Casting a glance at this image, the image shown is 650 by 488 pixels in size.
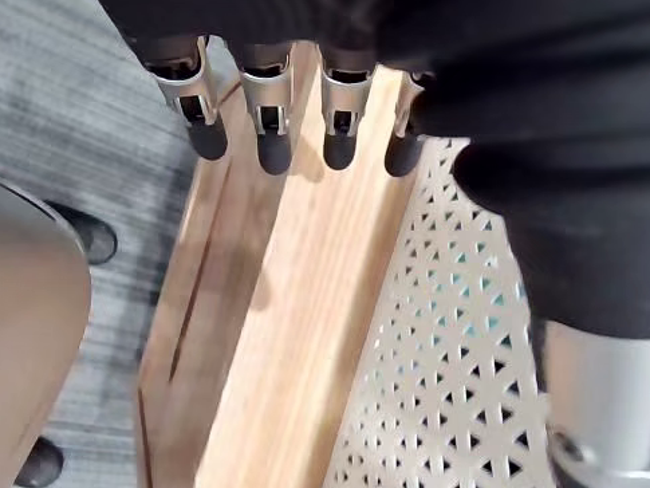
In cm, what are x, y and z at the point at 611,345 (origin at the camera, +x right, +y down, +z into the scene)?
(4.3, 1.5, 6.1)

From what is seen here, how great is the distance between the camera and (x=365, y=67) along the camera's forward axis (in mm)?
126

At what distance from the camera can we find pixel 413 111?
64mm

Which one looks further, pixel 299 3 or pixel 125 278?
pixel 125 278

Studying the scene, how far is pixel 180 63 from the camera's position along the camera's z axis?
113mm

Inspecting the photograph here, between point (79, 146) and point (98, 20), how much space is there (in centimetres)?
16.0

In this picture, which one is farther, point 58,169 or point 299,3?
point 58,169

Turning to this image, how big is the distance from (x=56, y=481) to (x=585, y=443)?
682 millimetres

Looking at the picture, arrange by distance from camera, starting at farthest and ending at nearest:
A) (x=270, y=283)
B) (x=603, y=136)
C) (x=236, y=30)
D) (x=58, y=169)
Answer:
1. (x=58, y=169)
2. (x=270, y=283)
3. (x=236, y=30)
4. (x=603, y=136)

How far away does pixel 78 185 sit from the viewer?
522 millimetres

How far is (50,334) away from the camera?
16.5 cm

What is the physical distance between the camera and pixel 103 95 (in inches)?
20.78

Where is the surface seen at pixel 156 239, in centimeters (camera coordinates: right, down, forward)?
(-23.9, -0.7, 56.7)

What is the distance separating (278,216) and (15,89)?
497mm

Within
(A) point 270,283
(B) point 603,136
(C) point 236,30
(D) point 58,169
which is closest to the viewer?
(B) point 603,136

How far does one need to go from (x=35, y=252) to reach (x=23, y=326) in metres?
0.03

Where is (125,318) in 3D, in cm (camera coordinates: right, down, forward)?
(-28.0, 10.4, 55.6)

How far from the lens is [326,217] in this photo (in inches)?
7.47

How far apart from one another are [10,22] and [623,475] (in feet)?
2.18

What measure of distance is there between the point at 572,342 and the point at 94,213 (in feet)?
1.91

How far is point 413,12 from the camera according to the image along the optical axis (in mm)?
48

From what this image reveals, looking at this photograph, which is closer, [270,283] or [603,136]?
[603,136]

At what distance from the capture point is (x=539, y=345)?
7.3 cm
